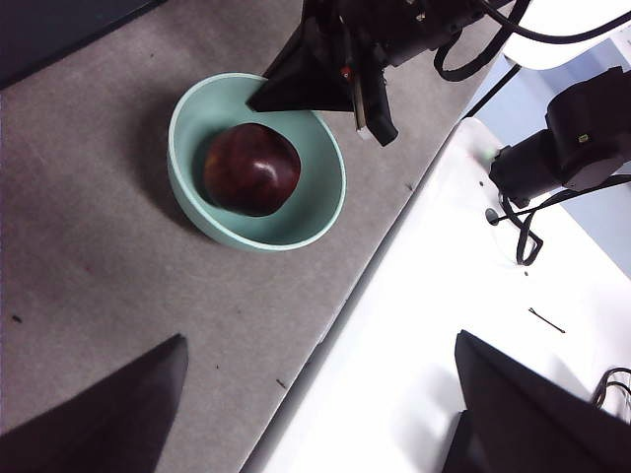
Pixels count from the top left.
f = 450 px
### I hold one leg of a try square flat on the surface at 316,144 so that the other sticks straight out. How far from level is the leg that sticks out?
15°

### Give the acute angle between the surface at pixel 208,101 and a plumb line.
15°

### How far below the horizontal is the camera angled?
55°

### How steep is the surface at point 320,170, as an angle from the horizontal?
71°

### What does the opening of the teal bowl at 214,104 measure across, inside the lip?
11.1 centimetres

